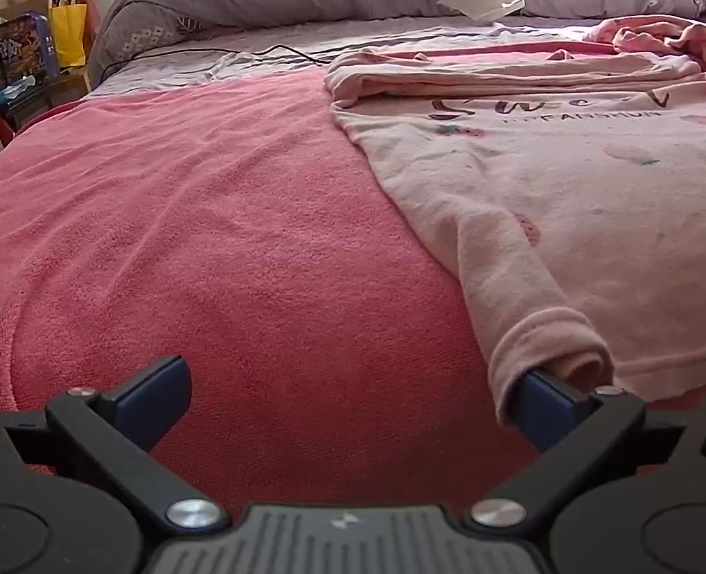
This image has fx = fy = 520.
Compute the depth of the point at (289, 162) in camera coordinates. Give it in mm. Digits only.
298
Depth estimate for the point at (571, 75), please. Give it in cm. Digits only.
41.4
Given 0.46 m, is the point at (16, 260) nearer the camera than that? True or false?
True
